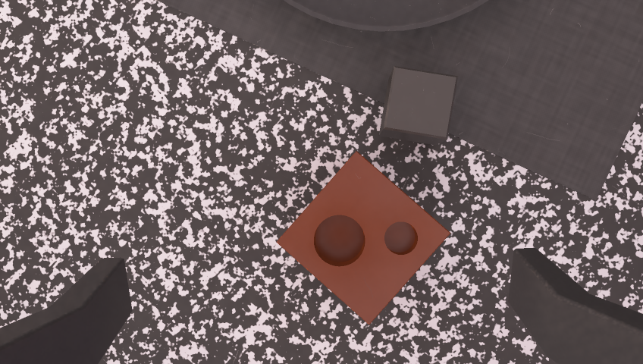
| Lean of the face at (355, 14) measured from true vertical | 56° |
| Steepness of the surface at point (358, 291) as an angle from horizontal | 0° |
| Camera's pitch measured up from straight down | 3° |
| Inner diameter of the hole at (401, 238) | 1.9 cm |
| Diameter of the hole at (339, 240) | 2.9 cm |
